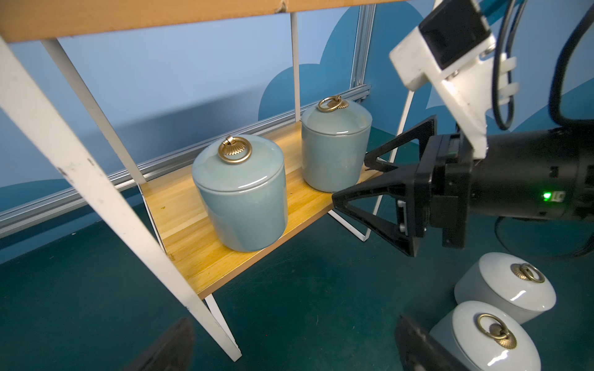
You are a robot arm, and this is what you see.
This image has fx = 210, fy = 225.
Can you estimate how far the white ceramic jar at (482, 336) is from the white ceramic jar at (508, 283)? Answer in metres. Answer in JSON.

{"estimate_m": 0.083}

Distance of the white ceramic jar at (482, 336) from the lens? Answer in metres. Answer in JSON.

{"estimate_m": 0.212}

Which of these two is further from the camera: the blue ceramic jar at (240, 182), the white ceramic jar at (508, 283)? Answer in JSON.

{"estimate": "white ceramic jar"}

